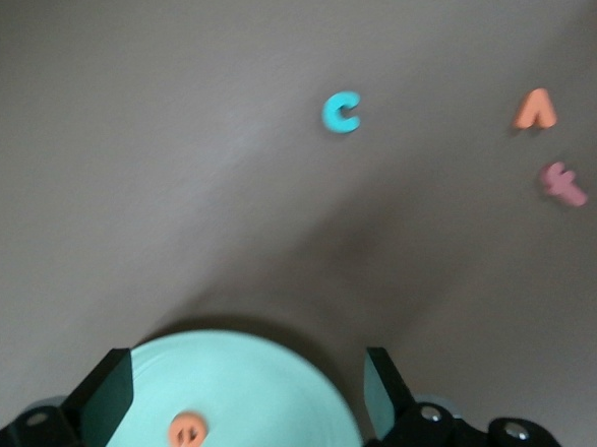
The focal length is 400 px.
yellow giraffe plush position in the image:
no yellow giraffe plush in view
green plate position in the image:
x=250, y=376
